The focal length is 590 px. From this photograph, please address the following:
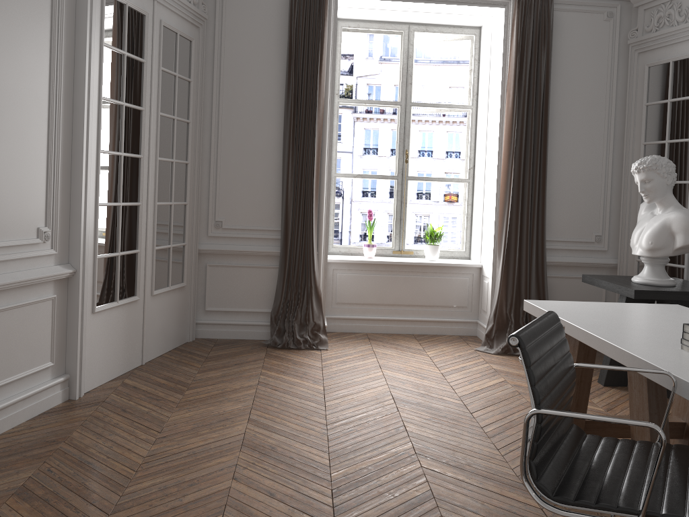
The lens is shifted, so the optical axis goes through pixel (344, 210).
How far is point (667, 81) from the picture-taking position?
16.1ft

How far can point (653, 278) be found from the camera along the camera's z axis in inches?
164

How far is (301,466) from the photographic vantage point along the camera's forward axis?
2827mm

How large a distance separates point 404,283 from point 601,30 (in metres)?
2.89

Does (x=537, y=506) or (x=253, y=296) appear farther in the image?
(x=253, y=296)

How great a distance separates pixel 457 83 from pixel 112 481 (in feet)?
24.2

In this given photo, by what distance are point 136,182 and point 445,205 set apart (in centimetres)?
551

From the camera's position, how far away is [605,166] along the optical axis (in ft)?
17.6

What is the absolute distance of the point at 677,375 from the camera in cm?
196

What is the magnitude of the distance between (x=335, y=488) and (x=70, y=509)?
108cm

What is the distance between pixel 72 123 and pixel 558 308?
2952 mm

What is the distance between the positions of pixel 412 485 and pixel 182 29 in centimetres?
369

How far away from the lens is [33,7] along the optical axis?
319cm

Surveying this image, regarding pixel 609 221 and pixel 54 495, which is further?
pixel 609 221

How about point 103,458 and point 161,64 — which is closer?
point 103,458

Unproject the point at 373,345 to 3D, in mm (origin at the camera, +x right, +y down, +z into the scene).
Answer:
(248, 1173, 5151)

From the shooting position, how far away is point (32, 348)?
3.29m

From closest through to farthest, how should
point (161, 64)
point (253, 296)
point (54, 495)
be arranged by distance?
point (54, 495) → point (161, 64) → point (253, 296)

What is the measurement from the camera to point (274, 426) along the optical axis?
3.29m

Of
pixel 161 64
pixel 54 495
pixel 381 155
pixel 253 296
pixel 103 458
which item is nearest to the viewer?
pixel 54 495

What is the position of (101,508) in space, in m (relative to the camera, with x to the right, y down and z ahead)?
(-0.97, 1.20, 2.39)

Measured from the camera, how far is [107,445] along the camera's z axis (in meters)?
2.97

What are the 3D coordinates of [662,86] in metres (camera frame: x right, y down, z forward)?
(2.64, -1.03, 4.94)
